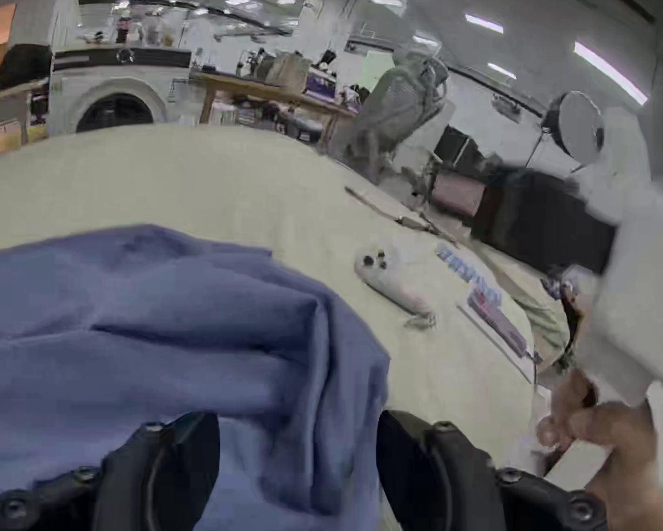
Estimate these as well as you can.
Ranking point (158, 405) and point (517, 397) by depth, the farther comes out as point (517, 397).
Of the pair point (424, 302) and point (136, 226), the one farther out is point (424, 302).
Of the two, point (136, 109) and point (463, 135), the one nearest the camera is point (136, 109).
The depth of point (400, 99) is 95.5 centimetres.
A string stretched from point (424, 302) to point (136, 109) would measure 123.7 centimetres.
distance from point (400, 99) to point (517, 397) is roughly 108.7 centimetres
